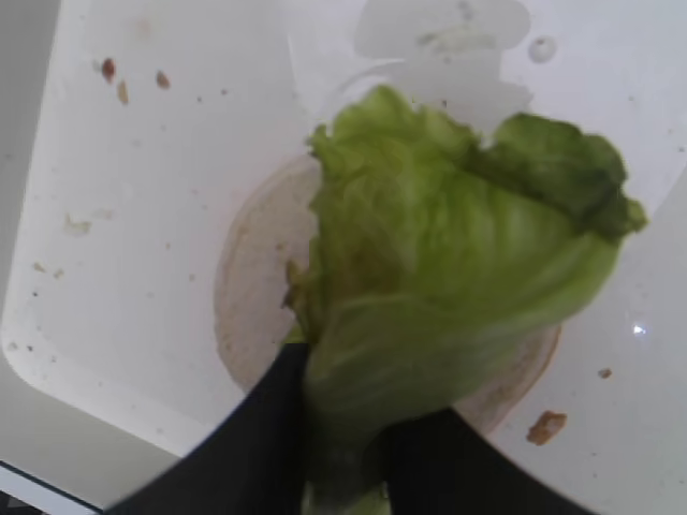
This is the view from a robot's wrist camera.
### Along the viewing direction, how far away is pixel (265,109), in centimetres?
Roughly 13.8 cm from the viewpoint.

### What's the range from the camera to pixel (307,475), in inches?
Maybe 3.5 in.

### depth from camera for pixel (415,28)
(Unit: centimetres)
About 12.5 cm from the camera.

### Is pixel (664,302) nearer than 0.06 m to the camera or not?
No.

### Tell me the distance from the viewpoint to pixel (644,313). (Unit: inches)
It's 5.6 in away.

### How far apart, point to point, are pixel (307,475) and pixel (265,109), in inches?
Around 3.6 in, point to point.

